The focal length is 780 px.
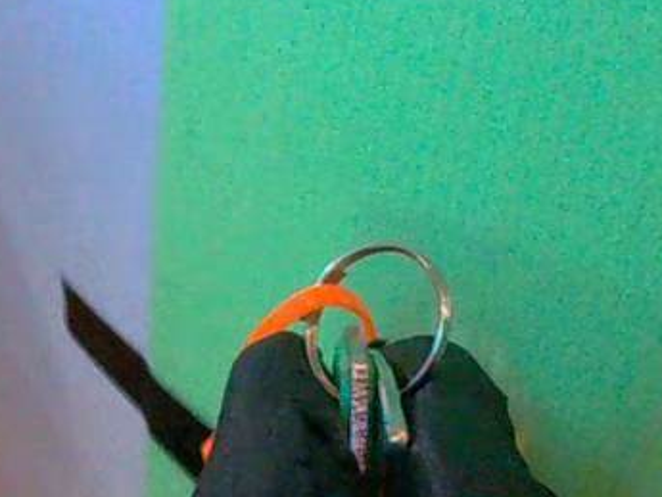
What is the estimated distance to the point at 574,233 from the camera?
94 mm

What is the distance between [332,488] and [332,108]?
0.076m

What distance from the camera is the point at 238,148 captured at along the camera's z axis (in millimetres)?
152

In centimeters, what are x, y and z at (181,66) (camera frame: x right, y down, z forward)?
(-3.3, -4.0, 16.9)

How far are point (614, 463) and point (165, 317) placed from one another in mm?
122

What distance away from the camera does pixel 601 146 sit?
0.092m

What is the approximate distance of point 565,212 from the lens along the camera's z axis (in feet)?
0.313

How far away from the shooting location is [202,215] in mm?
166

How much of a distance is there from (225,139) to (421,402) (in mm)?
86

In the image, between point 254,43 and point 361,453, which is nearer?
point 361,453

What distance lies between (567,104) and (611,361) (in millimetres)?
31

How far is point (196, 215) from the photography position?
169 millimetres

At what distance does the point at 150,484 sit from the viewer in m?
0.206

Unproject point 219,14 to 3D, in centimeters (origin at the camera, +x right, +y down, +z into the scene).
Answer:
(-2.2, -4.6, 15.3)

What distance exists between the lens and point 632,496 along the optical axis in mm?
90

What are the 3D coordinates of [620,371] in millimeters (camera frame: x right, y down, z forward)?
(34, 14, 90)

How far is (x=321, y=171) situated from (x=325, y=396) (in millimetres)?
57

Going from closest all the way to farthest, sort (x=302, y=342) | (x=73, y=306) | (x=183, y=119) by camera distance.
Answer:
(x=302, y=342)
(x=183, y=119)
(x=73, y=306)

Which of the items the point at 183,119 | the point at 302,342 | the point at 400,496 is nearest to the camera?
the point at 400,496

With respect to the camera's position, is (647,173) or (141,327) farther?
(141,327)

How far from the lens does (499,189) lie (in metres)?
0.102

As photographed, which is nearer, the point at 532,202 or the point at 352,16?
the point at 532,202

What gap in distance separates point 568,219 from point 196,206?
0.094m
